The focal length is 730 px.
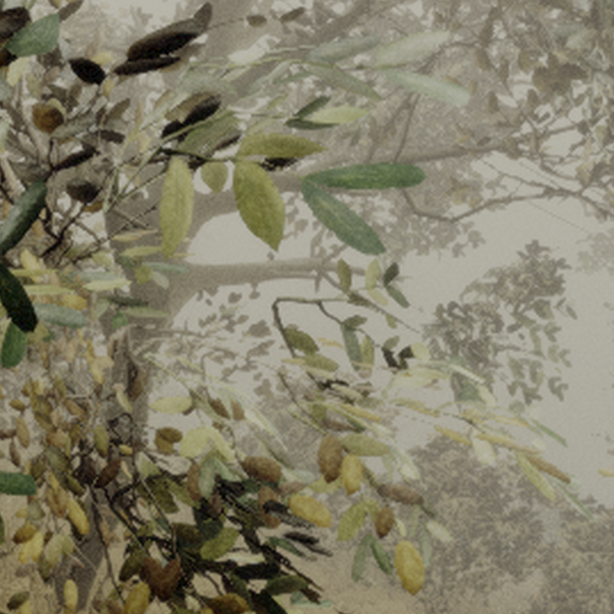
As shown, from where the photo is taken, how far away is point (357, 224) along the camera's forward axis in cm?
119

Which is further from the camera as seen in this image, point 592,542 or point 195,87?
point 592,542

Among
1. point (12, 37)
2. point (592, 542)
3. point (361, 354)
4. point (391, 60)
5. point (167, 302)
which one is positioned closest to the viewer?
point (12, 37)

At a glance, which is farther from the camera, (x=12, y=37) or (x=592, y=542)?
(x=592, y=542)

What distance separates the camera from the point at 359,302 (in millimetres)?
3595

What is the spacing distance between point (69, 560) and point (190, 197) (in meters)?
2.24

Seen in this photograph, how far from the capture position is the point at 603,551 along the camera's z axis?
1329 centimetres

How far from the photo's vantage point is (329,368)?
344 cm

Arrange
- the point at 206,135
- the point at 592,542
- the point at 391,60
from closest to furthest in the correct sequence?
the point at 206,135 → the point at 391,60 → the point at 592,542

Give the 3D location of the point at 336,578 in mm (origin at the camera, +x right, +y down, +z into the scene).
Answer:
(309, 4292, 12403)

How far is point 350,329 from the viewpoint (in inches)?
138

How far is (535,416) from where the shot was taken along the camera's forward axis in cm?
333

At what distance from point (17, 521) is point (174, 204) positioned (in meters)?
8.73

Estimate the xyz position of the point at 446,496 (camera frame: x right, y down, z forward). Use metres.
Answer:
(2.01, 2.96, 12.67)

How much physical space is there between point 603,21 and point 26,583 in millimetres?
5972

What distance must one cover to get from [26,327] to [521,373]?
9.22 m

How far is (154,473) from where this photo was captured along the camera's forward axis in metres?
3.26

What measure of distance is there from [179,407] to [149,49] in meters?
1.62

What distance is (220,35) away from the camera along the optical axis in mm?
7282

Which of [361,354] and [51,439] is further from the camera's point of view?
[361,354]

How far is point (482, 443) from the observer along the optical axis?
287 centimetres
